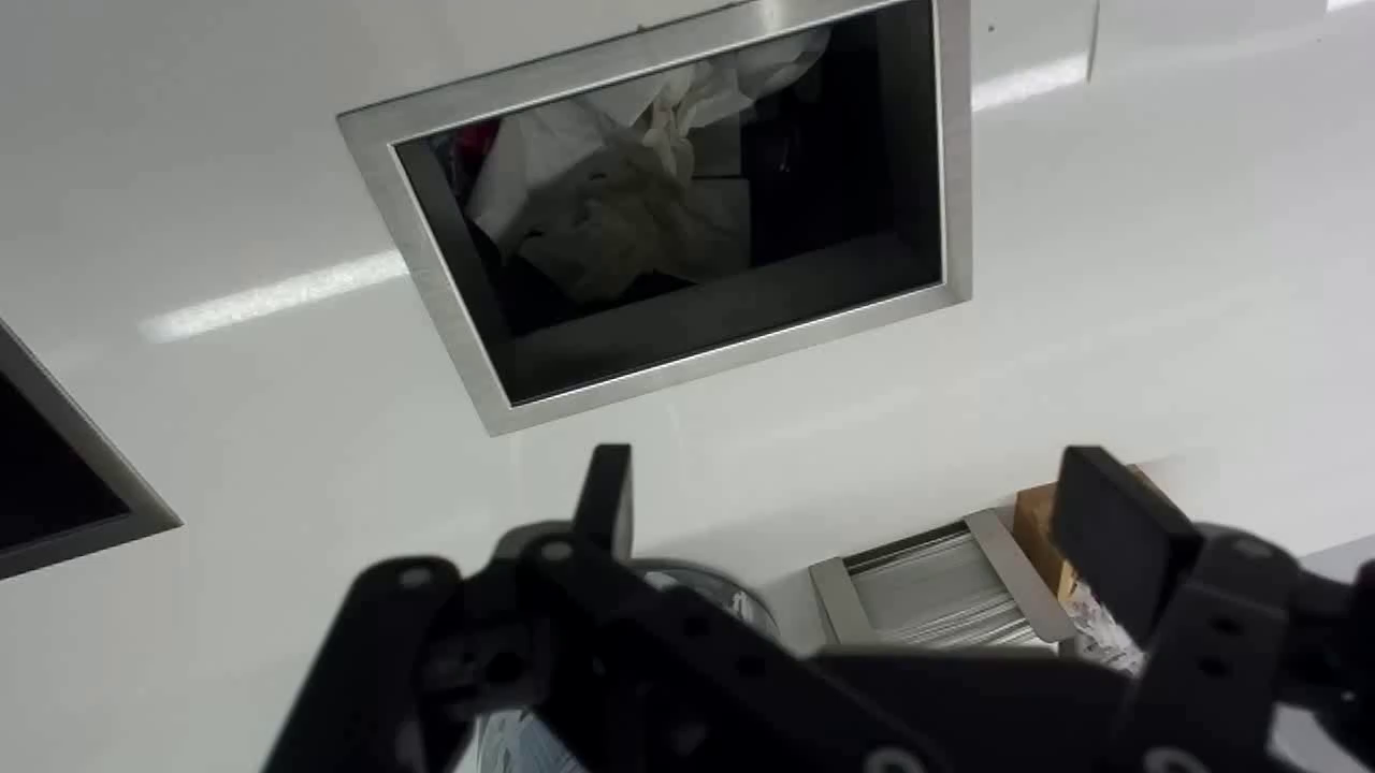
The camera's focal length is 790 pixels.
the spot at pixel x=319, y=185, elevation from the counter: 0 mm
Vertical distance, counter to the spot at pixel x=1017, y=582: 71 mm
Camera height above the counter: 371 mm
